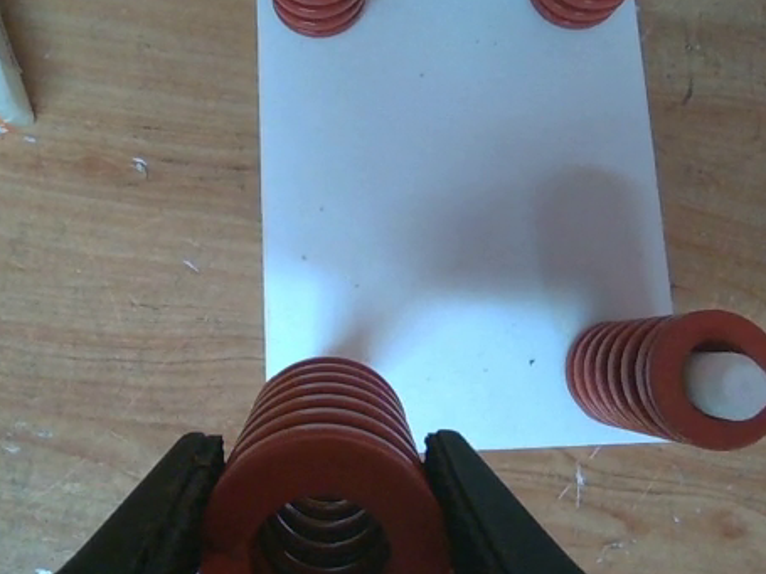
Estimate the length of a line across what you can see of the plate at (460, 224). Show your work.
Actual span ~ 12.0 cm
Edges: (261, 197), (656, 188)
Apparent span = sqrt((656 - 261)**2 + (197 - 188)**2) = 395 px
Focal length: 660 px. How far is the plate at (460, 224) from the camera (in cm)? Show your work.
Depth = focal length * actual span / apparent span = 660 * 12.0 / 395 = 20.1 cm
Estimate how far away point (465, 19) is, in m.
0.205
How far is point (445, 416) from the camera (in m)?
0.186
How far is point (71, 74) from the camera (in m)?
0.217
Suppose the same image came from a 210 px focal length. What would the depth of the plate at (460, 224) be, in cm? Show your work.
Depth = focal length * actual span / apparent span = 210 * 12.0 / 395 = 6.4 cm
